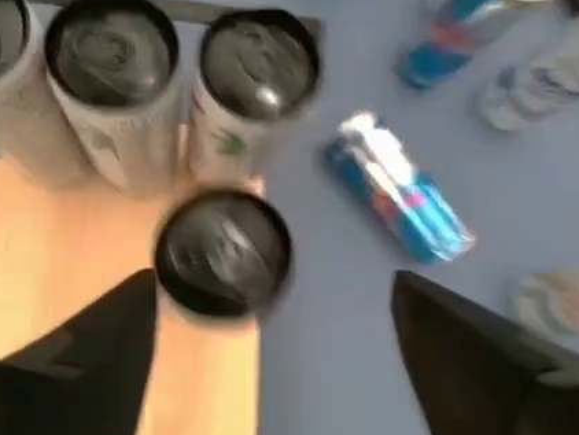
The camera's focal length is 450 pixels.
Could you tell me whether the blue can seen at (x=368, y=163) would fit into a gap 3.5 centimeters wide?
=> no
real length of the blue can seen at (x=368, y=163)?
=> Physically, the blue can seen at (x=368, y=163) is about 13.4 centimeters in length.
